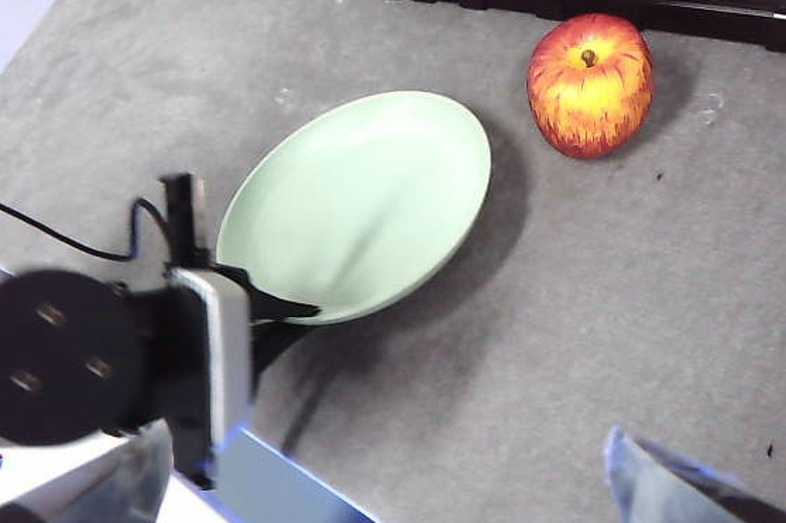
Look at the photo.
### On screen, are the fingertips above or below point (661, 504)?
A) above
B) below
A

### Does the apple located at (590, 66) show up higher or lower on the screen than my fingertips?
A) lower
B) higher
B

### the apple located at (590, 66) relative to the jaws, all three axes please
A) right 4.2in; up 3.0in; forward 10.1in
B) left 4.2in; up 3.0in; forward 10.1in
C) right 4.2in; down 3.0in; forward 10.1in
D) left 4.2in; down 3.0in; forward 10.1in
A

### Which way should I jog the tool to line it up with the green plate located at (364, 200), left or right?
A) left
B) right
A

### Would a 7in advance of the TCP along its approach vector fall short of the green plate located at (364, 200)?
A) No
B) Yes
B

